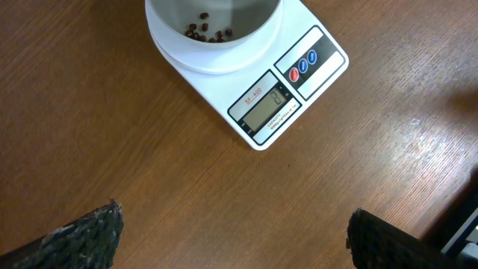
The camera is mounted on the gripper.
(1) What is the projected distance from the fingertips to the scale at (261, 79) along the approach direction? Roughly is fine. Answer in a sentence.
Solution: The remaining forward travel before the fingers are even with the scale is 8 in.
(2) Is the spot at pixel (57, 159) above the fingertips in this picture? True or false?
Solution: True.
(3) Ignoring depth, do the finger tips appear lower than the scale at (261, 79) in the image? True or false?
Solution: True.
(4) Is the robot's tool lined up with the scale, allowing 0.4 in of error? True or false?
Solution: false
